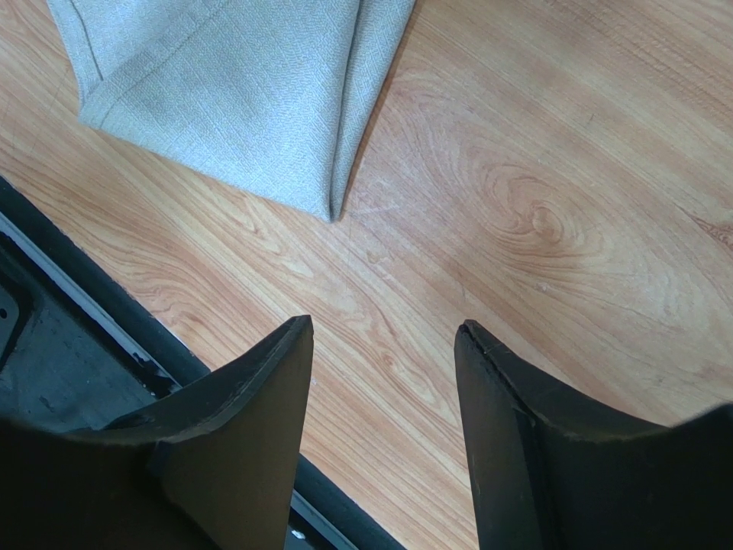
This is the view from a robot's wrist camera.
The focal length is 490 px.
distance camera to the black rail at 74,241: 0.28 m
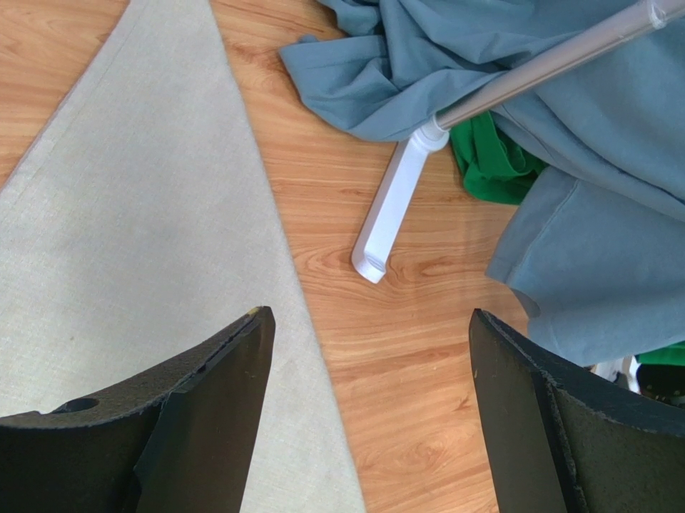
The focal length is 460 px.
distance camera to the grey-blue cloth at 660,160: 0.33 m
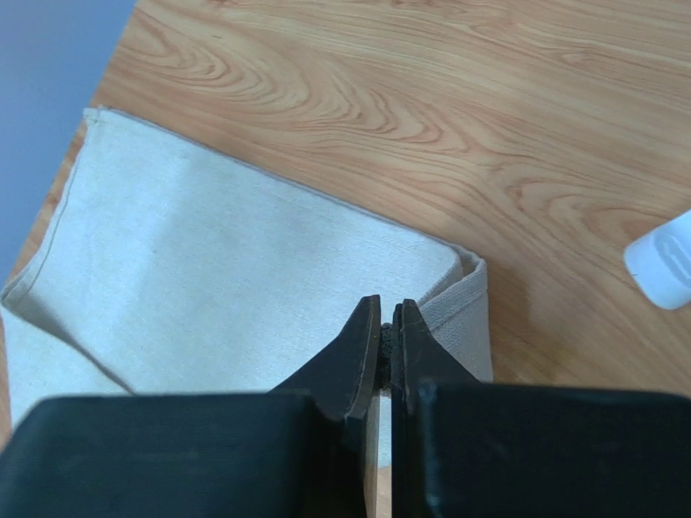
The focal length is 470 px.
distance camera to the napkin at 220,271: 0.32 m
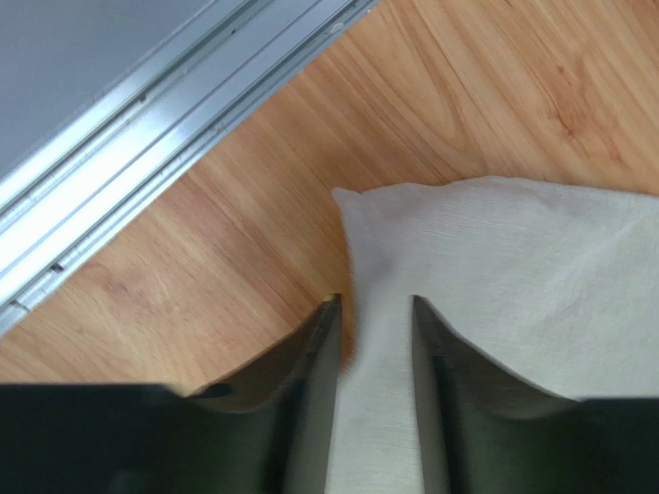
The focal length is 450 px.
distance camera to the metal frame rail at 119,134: 0.23 m
